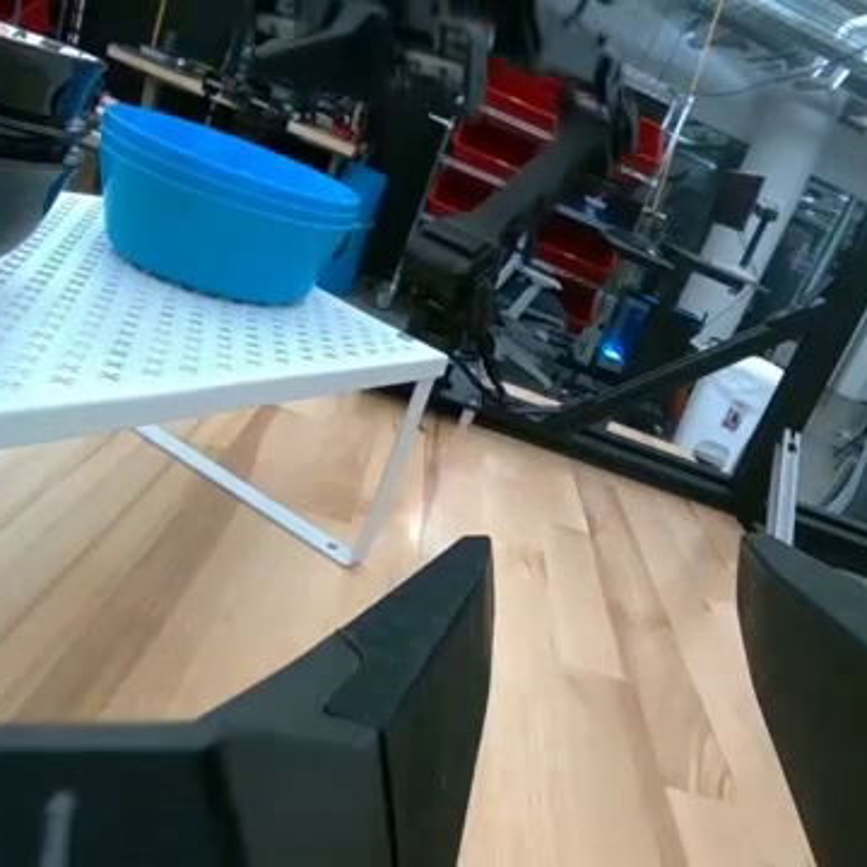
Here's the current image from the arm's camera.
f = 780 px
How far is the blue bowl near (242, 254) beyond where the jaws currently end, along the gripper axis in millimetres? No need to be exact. 251 mm
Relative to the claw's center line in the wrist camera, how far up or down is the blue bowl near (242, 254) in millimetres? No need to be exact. 16 mm up
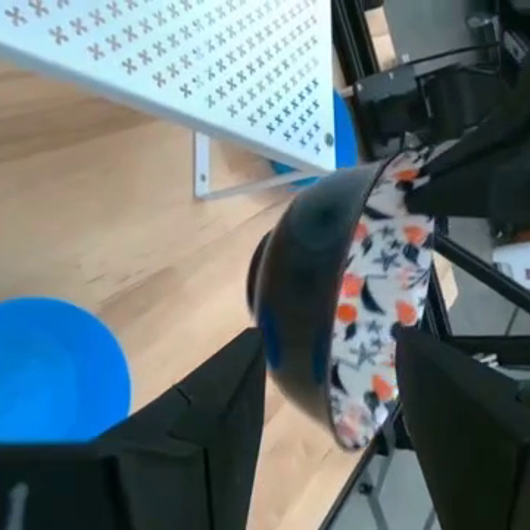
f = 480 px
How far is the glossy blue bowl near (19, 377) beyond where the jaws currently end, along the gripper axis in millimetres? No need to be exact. 153 mm
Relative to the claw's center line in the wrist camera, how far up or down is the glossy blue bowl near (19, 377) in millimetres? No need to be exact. 106 mm down
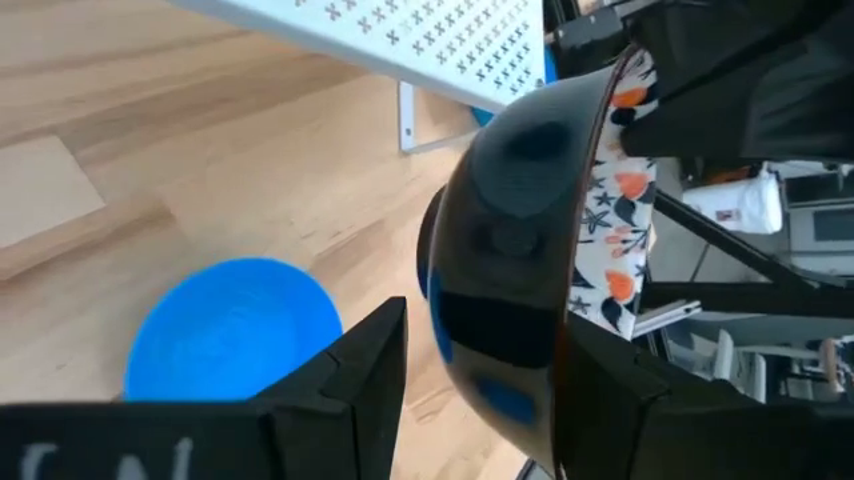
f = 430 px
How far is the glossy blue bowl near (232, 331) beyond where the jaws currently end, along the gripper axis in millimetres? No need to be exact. 140 mm
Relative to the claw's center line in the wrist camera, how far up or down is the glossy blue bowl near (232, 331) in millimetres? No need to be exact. 89 mm down
